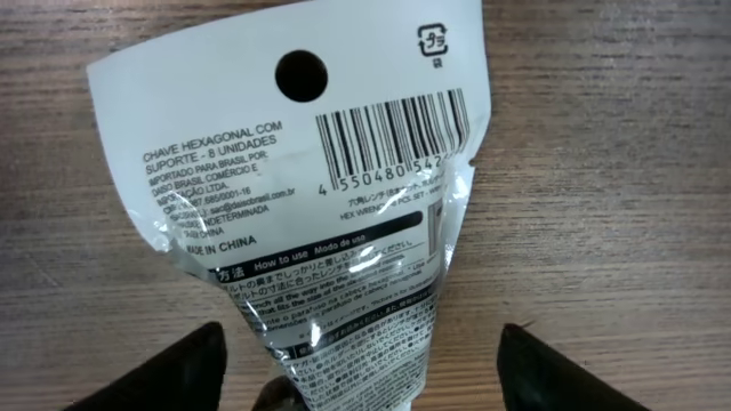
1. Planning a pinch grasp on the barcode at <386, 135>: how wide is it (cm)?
1.5
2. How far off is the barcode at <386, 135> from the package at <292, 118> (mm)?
18
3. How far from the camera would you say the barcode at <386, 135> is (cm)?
7.4
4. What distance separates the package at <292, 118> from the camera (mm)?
70
